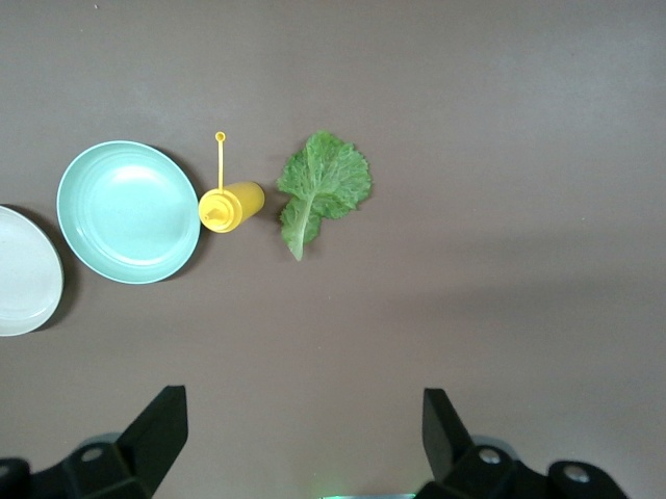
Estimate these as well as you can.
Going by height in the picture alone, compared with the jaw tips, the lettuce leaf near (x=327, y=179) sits higher.
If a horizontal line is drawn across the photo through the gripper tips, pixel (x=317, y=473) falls below it.
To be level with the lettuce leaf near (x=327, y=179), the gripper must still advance 396 mm.
